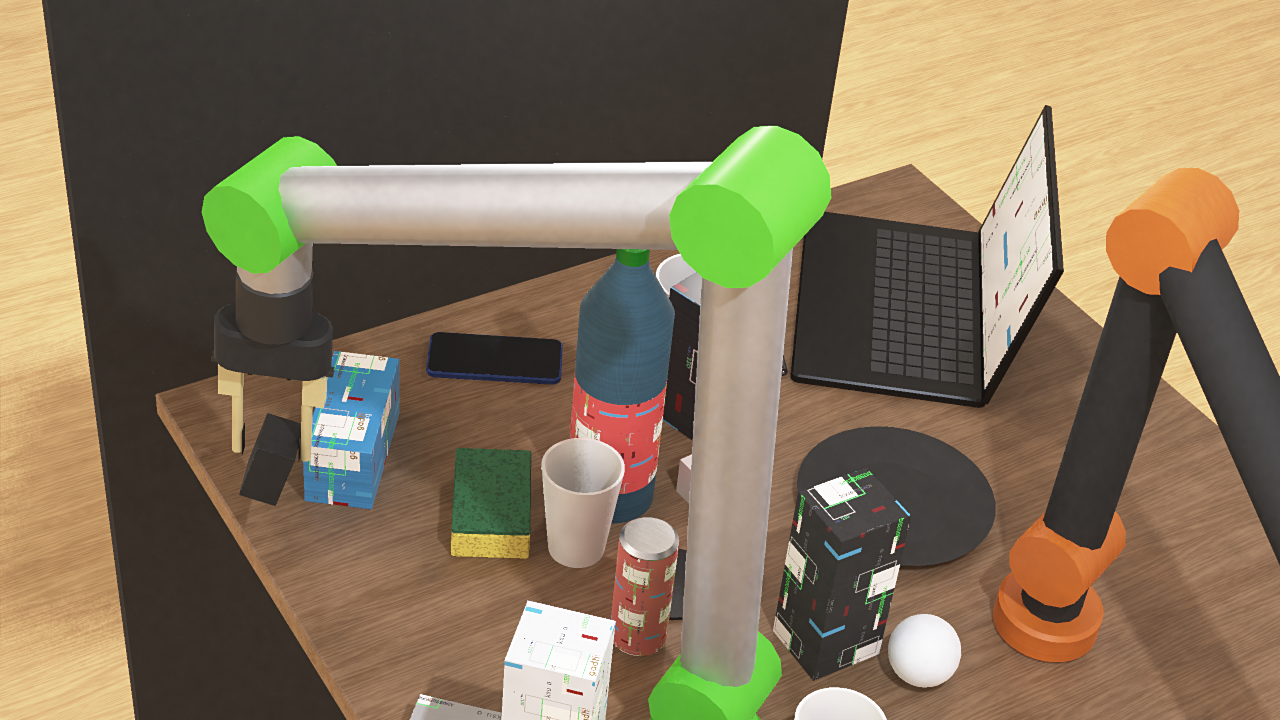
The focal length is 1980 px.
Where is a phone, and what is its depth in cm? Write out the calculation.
Pixel: (494, 358)
Edge pixels: (428, 354), (561, 362)
Span in pixels = √((561 − 428)² + (362 − 354)²) = 133 px
Actual span ≈ 14.2 cm
Distance = focal length × actual span / span in pixels = 1980 × 14.2 / 133 = 211.4 cm
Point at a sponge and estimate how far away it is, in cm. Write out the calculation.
Pixel: (491, 503)
Edge pixels: (453, 501), (530, 504)
Span in pixels = √((530 − 453)² + (504 − 501)²) = 77 px
Actual span ≈ 7.4 cm
Distance = focal length × actual span / span in pixels = 1980 × 7.4 / 77 = 190.3 cm
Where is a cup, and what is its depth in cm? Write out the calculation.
Pixel: (585, 511)
Edge pixels: (558, 562), (590, 439)
Span in pixels = √((590 − 558)² + (562 − 439)²) = 127 px
Actual span ≈ 12.2 cm
Distance = focal length × actual span / span in pixels = 1980 × 12.2 / 127 = 190.2 cm
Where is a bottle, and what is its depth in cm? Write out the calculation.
Pixel: (624, 372)
Edge pixels: (574, 379), (665, 389)
Span in pixels = √((665 − 574)² + (389 − 379)²) = 92 px
Actual span ≈ 8.6 cm
Distance = focal length × actual span / span in pixels = 1980 × 8.6 / 92 = 185.1 cm
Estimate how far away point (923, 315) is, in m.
2.221
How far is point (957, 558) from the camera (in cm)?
194.8
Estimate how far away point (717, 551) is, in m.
1.530
